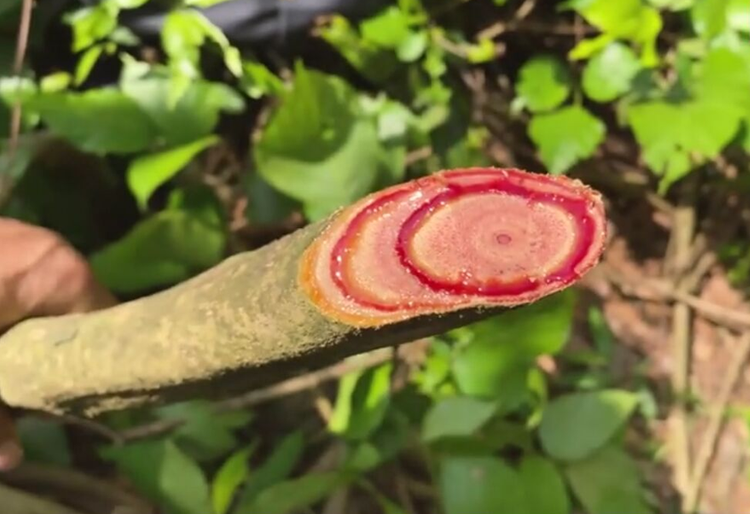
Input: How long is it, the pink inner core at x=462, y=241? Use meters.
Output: 0.078 m
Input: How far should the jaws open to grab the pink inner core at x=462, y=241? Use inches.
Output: 1.4 in
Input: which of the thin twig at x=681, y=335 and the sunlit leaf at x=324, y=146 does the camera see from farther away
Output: The thin twig
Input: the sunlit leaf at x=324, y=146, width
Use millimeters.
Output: 59 mm
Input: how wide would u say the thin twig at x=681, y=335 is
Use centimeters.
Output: 0.9 cm
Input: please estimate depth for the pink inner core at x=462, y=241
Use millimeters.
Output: 477 mm
